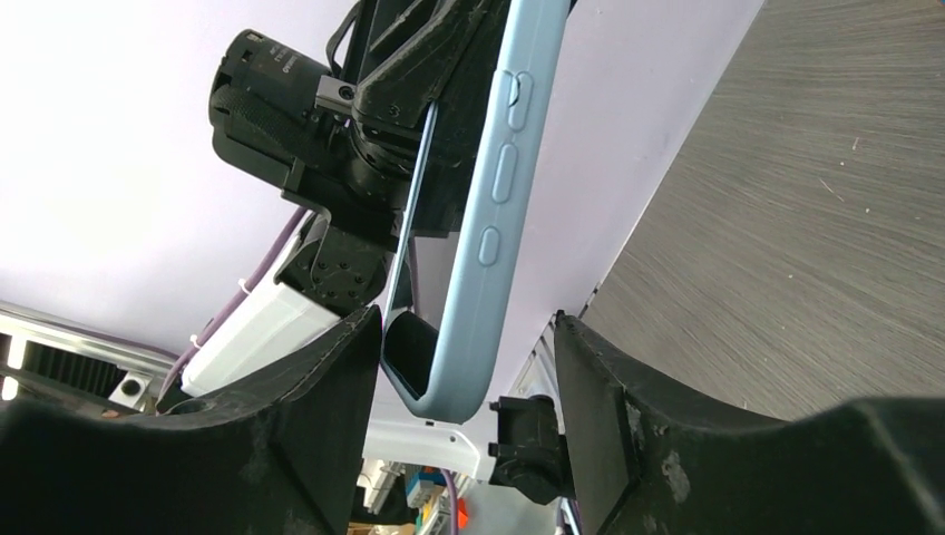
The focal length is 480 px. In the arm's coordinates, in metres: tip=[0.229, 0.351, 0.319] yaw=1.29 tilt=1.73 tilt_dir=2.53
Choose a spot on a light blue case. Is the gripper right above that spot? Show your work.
Light blue case: at (450, 400)
Where the gripper would land: right of the picture
Gap right in the picture ≈ 0.015 m (measured parallel to the ground, though from here the point appears left of the landing spot)
Gap up in the picture ≈ -0.051 m
Picture right, in the arm's axes = (cos(yaw), sin(yaw)) = (cos(1.29), sin(1.29)) = (0.277, 0.961)
Picture up, in the arm's axes = (-sin(yaw), cos(yaw)) = (-0.961, 0.277)
Move = gap right × picture right + gap up × picture up = 0.015 × (0.277, 0.961) + (-0.051) × (-0.961, 0.277) = (0.053, 0.000) m
Goal = tip + move = (0.229, 0.351) + (0.053, 0.000) = (0.282, 0.351) m
Length of the move = √(0.053² + 0.000²) = 0.053 m
Lined up (within 0.02 m)? 0.053 ≥ 0.02, so no
